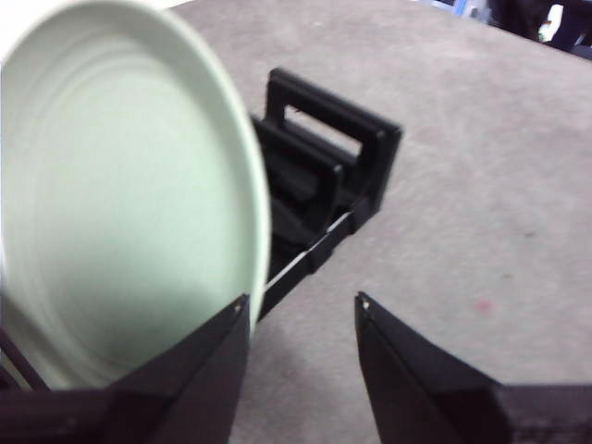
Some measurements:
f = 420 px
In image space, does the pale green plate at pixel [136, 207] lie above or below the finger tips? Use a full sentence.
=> In the photo, the pale green plate at pixel [136, 207] is above the finger tips.
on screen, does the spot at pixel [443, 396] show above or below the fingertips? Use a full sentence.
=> In the 2D image, the spot at pixel [443, 396] is below the fingertips.
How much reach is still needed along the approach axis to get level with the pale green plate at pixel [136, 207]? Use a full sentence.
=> Only counting the approach direction, the pale green plate at pixel [136, 207] is forward of the fingertip plane by 7.0 centimetres.
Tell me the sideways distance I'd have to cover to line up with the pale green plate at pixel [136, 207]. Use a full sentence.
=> The arm's lateral step to align the jaws with the pale green plate at pixel [136, 207] is 7.7 centimetres to the left.
